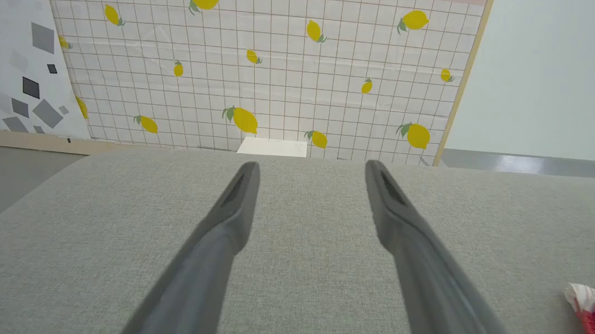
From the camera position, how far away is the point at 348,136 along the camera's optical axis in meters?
0.911

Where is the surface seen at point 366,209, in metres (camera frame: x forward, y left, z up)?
(0.310, -0.078, -0.047)

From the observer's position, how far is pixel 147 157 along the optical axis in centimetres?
40.0

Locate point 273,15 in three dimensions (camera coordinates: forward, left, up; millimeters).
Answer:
(726, 66, 425)

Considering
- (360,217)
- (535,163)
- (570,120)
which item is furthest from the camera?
(535,163)

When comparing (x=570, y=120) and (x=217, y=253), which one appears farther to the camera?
(x=570, y=120)

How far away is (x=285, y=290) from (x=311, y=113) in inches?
28.03

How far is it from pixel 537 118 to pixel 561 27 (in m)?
0.339

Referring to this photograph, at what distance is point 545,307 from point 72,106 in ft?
4.066

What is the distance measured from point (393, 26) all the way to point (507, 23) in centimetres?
46.8

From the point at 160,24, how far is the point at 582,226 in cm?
98.7

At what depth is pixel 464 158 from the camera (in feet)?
3.702

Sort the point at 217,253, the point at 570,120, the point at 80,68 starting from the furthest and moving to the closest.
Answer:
the point at 570,120, the point at 80,68, the point at 217,253

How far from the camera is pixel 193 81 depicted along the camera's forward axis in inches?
33.04

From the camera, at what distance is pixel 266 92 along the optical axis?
0.846m

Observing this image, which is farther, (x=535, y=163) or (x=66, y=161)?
(x=535, y=163)

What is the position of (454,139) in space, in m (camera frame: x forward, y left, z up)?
(1.085, -0.644, 0.114)

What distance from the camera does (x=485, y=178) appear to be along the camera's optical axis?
1.310 feet

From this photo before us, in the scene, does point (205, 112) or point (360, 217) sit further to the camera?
point (205, 112)

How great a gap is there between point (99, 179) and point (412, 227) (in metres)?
0.391

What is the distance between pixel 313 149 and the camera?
946mm

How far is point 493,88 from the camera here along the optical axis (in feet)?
3.177

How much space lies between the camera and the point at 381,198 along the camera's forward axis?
87mm
